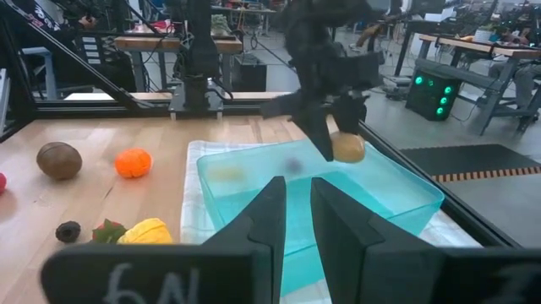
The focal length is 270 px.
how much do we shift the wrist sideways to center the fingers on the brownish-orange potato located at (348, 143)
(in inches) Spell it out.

Four inches to the right.

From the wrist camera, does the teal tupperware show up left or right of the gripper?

Right.

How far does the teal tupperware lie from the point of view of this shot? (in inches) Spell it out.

Fifteen inches.

